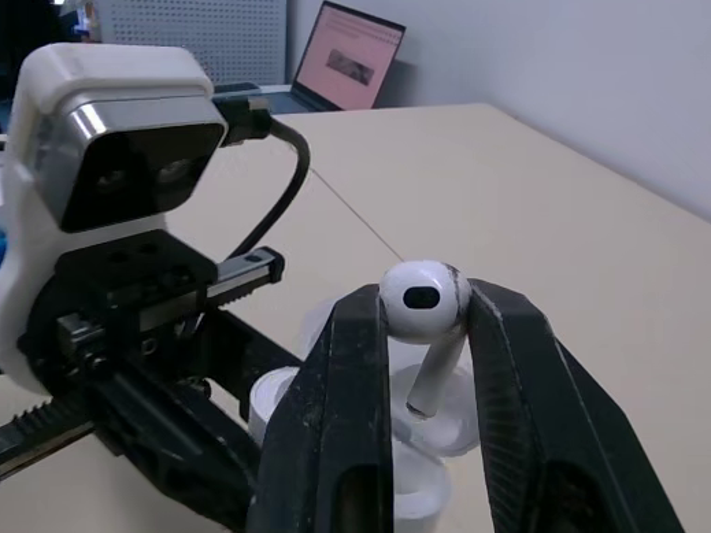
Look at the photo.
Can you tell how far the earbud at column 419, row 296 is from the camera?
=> I'd say 0.10 meters.
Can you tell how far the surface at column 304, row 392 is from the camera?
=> I'd say 0.07 meters.
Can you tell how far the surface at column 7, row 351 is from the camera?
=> I'd say 0.16 meters.
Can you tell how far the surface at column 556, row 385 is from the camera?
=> I'd say 0.07 meters.
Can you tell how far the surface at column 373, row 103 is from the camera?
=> I'd say 1.00 meters.
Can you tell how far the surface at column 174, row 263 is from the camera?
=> I'd say 0.17 meters.
